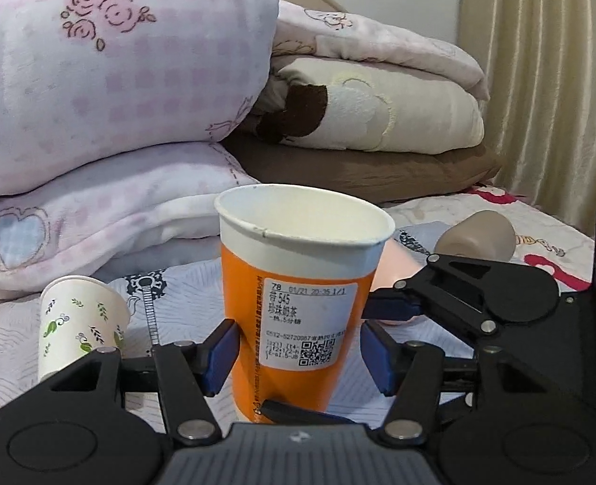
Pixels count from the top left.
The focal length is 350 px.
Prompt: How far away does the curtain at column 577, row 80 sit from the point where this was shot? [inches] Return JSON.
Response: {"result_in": 29.9}

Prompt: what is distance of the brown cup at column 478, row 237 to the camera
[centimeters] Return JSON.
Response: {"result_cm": 32.8}

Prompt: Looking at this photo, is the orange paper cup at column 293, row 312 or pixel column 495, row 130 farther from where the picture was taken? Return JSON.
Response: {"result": "pixel column 495, row 130"}

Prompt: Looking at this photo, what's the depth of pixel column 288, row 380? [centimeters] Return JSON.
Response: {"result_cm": 15.1}

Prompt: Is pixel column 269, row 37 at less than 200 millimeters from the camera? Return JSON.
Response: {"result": false}

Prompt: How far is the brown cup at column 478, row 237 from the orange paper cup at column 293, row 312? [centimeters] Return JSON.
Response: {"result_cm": 27.0}

